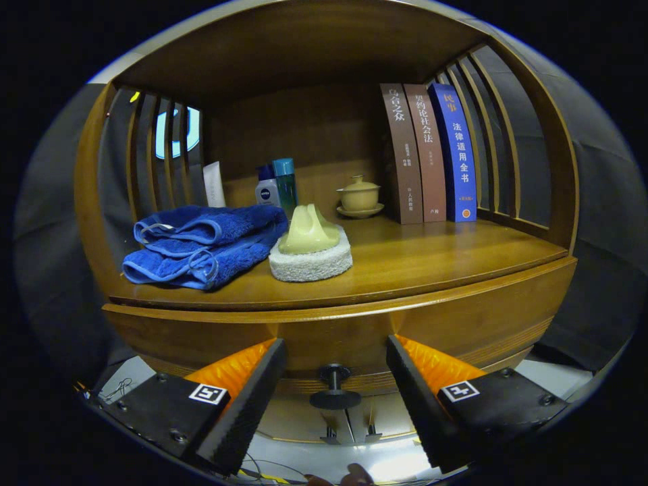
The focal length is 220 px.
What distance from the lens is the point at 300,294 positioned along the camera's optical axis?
6.00 inches

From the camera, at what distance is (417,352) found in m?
0.103

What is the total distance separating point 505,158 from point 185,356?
0.453 m

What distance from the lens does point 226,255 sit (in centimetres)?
19.0

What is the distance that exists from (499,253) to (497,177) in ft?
0.565

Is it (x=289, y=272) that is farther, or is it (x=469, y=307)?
(x=289, y=272)

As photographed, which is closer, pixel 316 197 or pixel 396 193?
pixel 396 193

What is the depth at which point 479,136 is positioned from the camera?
0.247m

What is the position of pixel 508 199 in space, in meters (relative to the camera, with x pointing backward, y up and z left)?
(-0.227, 0.076, -0.259)

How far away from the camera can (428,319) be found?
12.2 cm

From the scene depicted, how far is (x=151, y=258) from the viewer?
18.9 centimetres

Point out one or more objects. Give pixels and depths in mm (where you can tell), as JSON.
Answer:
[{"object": "wooden cabinet", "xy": [340, 293], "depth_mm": 146}, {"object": "white tube", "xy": [214, 183], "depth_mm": 383}, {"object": "folded blue towel", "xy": [202, 246]}, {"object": "lidded teacup", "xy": [360, 196], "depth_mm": 367}, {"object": "drawer", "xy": [439, 324], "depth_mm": 122}]

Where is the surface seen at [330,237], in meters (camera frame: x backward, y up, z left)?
(-0.187, 0.006, -0.005)

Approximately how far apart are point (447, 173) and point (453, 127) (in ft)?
0.283

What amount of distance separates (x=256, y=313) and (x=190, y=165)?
1.331 ft

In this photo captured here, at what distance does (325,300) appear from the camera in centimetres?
14.3

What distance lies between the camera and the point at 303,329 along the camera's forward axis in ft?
0.412

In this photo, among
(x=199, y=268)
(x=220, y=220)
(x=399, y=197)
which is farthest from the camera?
(x=399, y=197)
